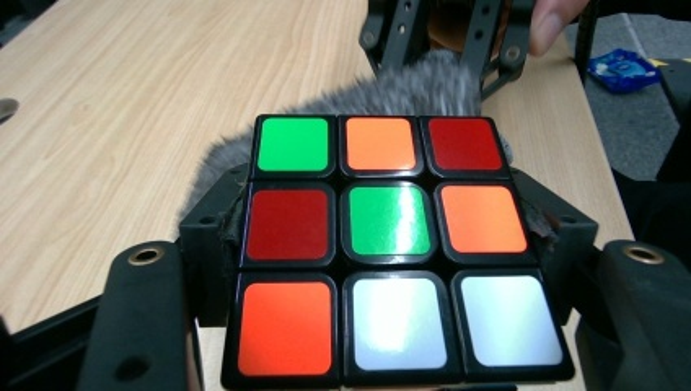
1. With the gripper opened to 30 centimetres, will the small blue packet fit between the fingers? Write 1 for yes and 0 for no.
1
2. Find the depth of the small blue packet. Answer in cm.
121 centimetres
